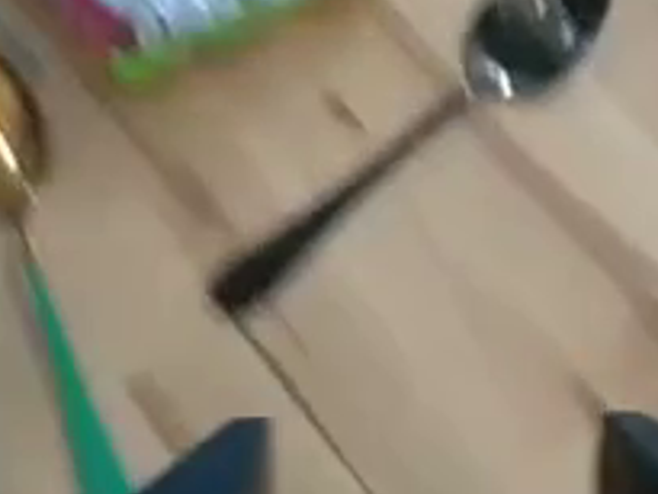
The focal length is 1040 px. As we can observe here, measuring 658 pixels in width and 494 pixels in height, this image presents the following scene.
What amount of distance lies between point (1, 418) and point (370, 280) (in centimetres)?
13.5

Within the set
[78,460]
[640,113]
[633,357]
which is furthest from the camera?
[640,113]

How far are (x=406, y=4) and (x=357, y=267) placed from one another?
0.119 metres

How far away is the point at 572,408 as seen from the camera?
1.187 feet

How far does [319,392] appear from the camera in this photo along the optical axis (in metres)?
0.359

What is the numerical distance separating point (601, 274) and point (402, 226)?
7.6cm

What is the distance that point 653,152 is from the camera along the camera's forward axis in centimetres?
40.8

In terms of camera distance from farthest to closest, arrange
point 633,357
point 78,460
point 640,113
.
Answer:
1. point 640,113
2. point 633,357
3. point 78,460

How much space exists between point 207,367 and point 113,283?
1.78 inches

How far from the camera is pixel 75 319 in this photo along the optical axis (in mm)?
364

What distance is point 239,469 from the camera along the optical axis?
91 millimetres

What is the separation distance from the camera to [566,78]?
16.51 inches

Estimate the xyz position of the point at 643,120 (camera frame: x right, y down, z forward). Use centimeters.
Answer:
(12.5, -5.0, 41.4)

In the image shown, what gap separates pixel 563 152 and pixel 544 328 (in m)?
0.074

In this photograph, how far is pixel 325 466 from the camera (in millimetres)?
348

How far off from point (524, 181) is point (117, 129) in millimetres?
155

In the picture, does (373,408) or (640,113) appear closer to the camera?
(373,408)

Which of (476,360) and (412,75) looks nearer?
(476,360)

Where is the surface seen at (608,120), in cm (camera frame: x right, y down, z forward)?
(11.0, -5.0, 41.3)

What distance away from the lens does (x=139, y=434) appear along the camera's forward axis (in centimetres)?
34.9

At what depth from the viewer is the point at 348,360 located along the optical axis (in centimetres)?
36.4

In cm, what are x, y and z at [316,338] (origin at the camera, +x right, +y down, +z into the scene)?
(-0.4, 3.2, 36.7)

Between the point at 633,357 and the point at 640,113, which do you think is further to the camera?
the point at 640,113
